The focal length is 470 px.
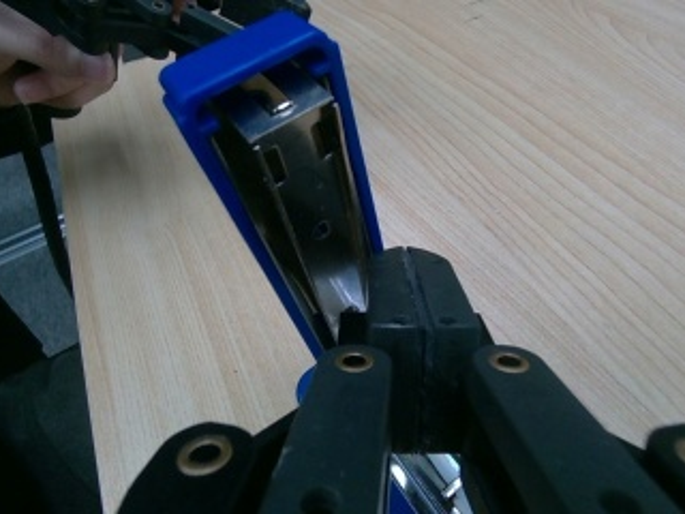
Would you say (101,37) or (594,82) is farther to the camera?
(594,82)

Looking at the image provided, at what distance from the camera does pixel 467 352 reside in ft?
0.238

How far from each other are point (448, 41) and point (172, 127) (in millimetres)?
194

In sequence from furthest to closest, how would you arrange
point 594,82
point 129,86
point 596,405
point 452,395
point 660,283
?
point 129,86, point 594,82, point 660,283, point 596,405, point 452,395

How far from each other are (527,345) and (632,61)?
0.677 feet

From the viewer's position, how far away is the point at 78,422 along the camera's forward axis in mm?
275

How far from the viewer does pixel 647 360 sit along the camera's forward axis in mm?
160

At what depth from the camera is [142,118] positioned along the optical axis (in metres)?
0.320

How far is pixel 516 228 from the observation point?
20.7 centimetres

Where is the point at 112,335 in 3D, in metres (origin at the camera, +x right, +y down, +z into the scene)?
(-0.102, 0.035, 0.211)

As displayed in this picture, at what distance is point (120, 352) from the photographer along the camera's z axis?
0.204m

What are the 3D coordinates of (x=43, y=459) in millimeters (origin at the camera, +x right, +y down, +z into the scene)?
(-166, 113, 265)

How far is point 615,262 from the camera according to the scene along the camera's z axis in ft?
0.614

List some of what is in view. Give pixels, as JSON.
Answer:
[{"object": "metal magazine shows", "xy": [281, 150]}]

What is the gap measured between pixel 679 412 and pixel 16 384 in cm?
37.5

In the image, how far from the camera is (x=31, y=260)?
121.7 centimetres

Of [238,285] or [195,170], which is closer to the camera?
[238,285]

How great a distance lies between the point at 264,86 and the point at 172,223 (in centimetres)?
19.0
